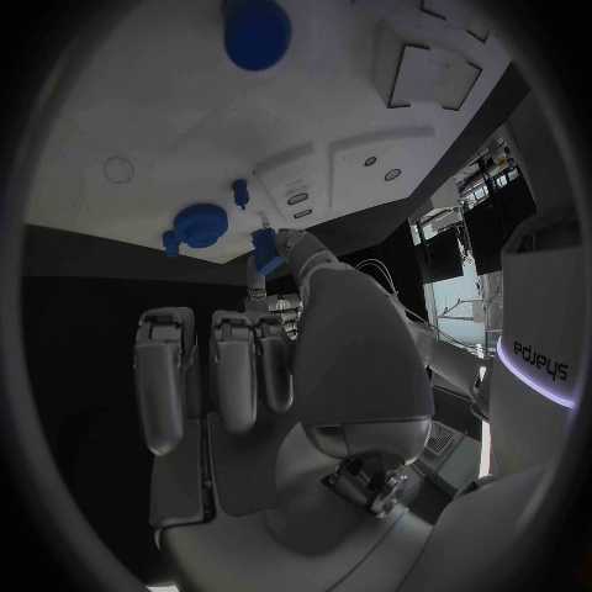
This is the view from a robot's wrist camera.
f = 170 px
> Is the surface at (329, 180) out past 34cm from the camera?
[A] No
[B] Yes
A
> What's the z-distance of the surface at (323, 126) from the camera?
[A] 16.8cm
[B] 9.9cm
B
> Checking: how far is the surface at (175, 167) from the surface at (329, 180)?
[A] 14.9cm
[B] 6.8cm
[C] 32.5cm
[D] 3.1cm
A
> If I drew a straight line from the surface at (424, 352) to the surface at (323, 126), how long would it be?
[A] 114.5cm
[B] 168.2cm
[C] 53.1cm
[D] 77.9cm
C
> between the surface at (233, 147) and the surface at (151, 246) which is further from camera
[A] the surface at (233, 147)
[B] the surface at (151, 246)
B
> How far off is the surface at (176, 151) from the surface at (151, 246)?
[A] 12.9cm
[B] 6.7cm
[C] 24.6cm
A
